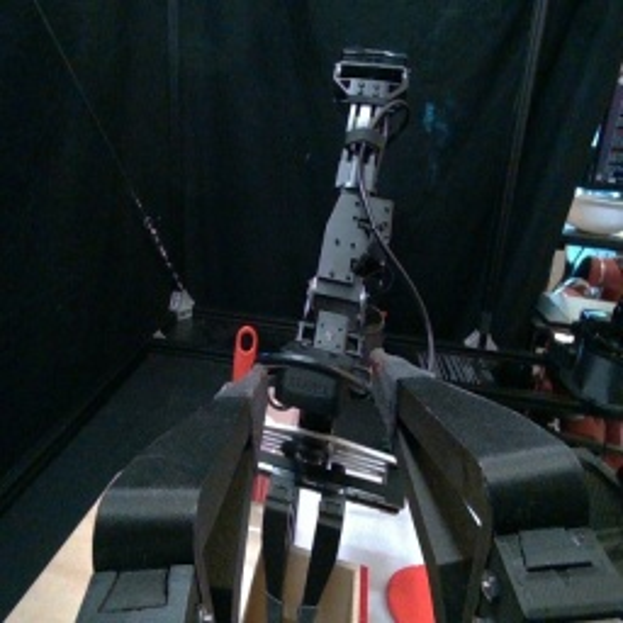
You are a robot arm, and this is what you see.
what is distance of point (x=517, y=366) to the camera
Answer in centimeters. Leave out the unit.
78.1
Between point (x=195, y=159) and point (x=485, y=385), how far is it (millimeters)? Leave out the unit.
696
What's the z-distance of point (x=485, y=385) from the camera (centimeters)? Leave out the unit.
71.6
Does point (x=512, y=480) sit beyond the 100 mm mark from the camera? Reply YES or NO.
NO
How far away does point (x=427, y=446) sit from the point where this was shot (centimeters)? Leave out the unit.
9.9
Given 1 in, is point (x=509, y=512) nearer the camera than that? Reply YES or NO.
NO
